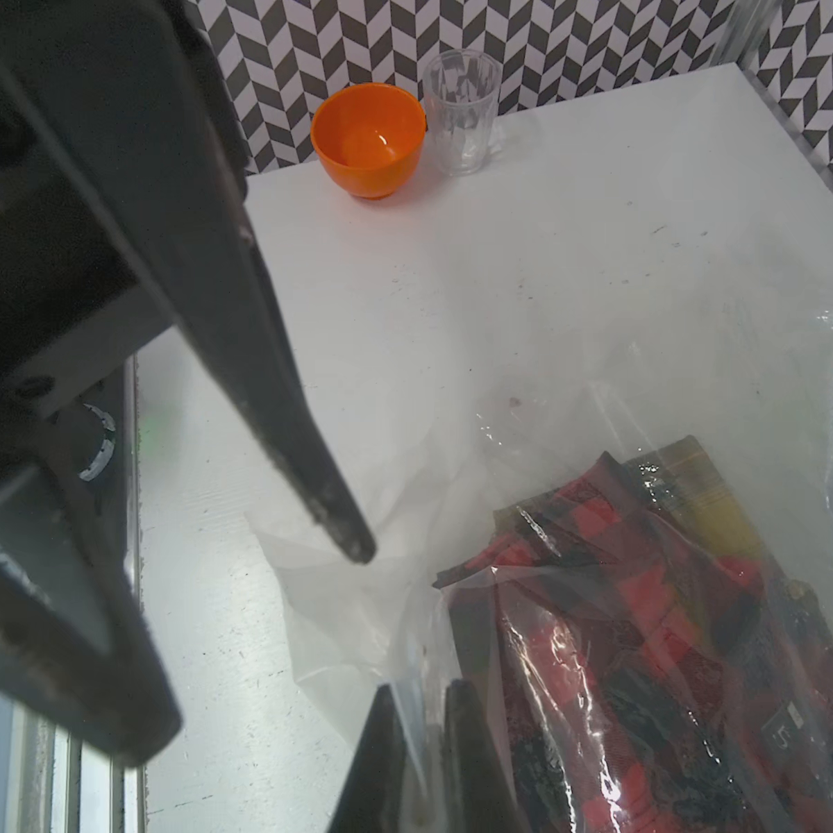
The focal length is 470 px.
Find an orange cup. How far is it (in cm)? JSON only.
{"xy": [367, 128], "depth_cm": 50.9}
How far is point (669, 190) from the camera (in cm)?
49.3
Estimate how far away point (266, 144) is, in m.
0.532
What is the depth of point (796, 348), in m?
0.415
